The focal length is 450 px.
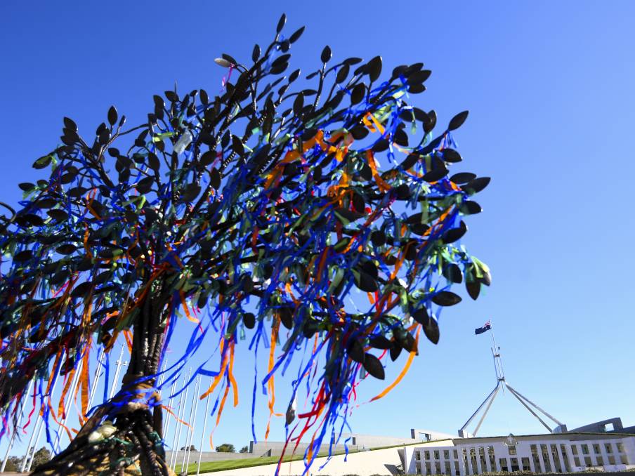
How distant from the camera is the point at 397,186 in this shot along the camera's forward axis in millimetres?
2364

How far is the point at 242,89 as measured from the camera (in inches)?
121

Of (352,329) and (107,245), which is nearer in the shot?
(352,329)

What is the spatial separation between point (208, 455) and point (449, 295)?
58.6 feet

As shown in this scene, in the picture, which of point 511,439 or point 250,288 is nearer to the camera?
point 250,288

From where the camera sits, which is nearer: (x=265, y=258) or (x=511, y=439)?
(x=265, y=258)

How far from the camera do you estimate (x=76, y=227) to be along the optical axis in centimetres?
304

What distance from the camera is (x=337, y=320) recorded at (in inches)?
88.9

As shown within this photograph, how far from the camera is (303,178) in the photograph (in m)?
2.68

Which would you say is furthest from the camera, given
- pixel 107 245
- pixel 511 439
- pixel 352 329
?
pixel 511 439

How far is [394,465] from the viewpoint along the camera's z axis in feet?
44.1

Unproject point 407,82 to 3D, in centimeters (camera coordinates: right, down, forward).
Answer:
(52, -89, 258)

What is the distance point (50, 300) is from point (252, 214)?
145 cm

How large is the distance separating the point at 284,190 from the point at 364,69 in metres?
0.86

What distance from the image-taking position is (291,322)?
242cm

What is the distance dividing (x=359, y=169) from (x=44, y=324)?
6.99ft

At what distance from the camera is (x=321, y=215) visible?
88.9 inches

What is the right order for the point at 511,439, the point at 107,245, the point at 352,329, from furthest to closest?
1. the point at 511,439
2. the point at 107,245
3. the point at 352,329

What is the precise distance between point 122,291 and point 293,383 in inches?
54.6

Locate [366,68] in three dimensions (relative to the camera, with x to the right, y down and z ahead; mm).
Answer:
(290, -1003, 2680)

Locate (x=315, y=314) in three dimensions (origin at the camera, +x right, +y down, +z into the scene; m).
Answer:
(-0.01, 0.42, 2.47)

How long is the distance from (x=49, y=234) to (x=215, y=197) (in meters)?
1.13

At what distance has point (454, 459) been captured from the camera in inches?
500
